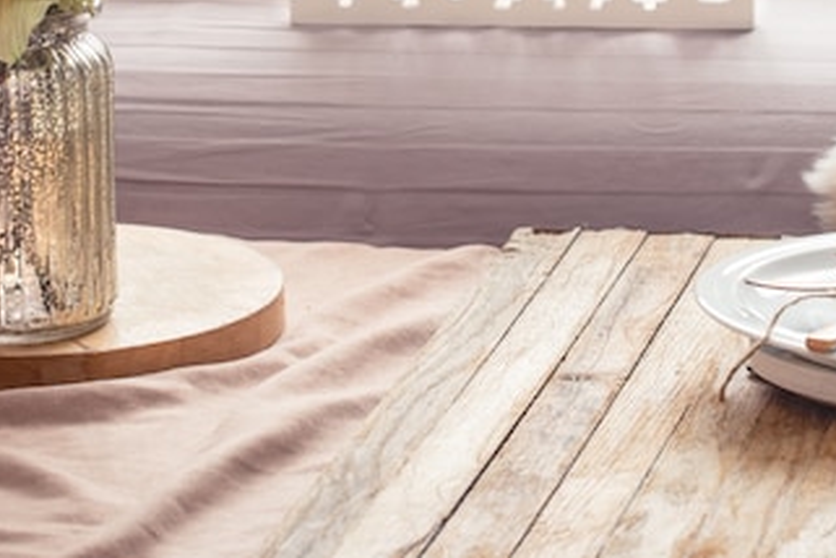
The distance from the camera to the mercury glass vase at (9, 186) is 1.85 m.
